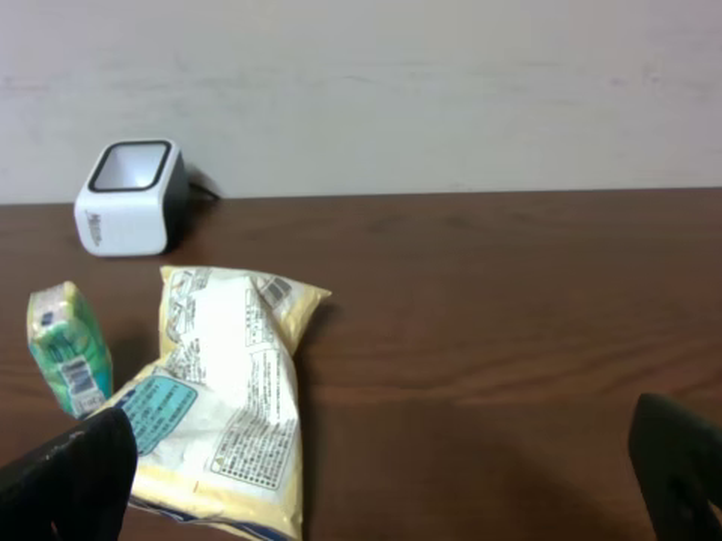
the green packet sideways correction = Left 180 millimeters.
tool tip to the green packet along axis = 168 millimeters.
